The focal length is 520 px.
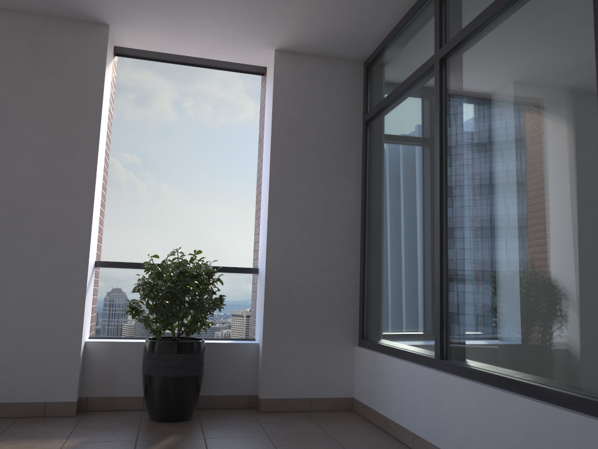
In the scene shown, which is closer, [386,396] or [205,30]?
[386,396]

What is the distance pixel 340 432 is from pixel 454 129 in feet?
6.80

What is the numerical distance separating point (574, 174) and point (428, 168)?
124 centimetres

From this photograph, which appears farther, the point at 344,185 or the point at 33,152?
the point at 344,185

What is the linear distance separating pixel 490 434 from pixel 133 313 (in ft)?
7.76

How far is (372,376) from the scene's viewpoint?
12.3 feet

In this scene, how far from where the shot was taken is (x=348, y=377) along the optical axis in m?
4.12

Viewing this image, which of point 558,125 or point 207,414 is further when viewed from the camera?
point 207,414

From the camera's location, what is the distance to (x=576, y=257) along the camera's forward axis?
203 cm

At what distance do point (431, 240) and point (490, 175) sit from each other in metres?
0.66

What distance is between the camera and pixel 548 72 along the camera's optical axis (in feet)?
7.37

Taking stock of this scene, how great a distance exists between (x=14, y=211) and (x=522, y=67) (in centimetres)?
338

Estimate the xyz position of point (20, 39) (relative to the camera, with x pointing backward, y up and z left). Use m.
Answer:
(-3.83, 1.37, 2.06)

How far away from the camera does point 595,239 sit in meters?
1.94

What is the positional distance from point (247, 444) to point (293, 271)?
1408 millimetres

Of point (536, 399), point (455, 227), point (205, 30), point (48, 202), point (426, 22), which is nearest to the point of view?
point (536, 399)

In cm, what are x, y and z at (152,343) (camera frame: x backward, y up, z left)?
(-357, -82, 101)

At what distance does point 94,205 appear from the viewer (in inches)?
151

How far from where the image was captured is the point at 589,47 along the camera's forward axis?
203 cm

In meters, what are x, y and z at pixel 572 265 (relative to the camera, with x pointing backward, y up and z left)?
(-2.05, -0.16, -1.08)

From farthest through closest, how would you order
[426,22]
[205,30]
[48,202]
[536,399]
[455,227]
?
[205,30] → [48,202] → [426,22] → [455,227] → [536,399]

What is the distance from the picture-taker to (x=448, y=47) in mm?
3065

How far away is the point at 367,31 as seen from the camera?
3953 millimetres
